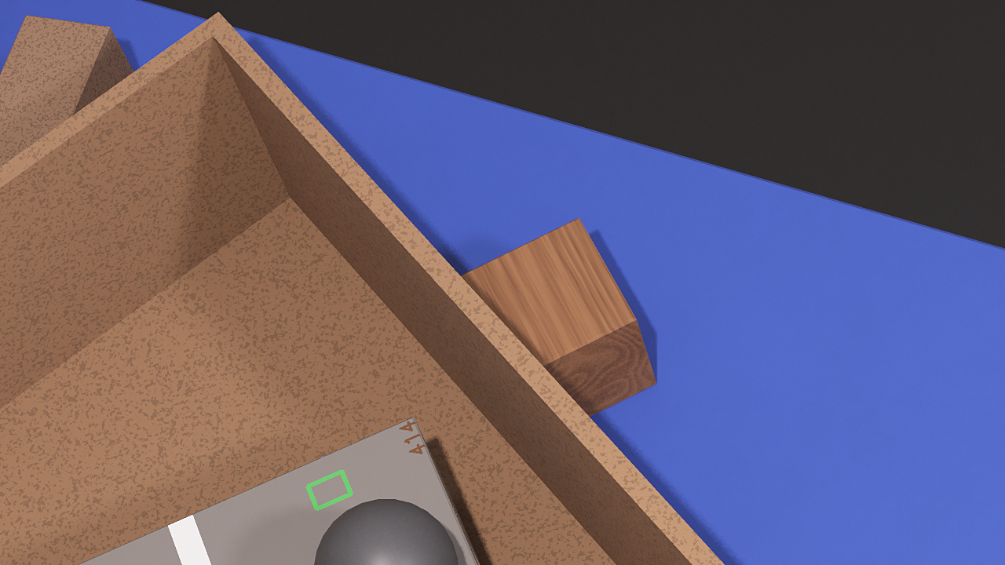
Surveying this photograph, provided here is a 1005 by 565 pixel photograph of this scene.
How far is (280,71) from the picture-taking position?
126.6 cm

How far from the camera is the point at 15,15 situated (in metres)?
1.310

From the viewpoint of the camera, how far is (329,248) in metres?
1.211

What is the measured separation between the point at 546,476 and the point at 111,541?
0.178 meters

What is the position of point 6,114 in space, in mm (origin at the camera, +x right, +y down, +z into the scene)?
(-199, -68, 1186)

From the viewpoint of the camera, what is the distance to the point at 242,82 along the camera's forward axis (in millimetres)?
1141

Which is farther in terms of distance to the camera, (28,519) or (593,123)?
(593,123)

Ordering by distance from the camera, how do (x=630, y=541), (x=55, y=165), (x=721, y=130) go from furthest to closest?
(x=721, y=130) > (x=55, y=165) > (x=630, y=541)

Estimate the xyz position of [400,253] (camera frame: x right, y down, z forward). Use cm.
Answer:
(-3.7, -1.0, 107.9)

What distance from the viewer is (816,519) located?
111.0 centimetres

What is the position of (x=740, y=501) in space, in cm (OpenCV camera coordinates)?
(9.0, 8.3, 111.9)

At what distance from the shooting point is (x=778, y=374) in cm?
114.4

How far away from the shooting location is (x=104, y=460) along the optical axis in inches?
46.46

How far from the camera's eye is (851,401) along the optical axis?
1.132m

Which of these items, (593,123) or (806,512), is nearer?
(806,512)

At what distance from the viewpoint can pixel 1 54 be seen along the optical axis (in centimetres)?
130.0

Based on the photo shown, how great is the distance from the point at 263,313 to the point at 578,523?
6.58 inches

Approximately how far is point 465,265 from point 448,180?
4.3 centimetres

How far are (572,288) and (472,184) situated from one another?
0.113m

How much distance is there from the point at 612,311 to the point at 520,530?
0.092m

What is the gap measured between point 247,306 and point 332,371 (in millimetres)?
50

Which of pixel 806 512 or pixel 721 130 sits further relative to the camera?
pixel 721 130

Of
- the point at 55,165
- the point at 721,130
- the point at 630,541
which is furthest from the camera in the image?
the point at 721,130
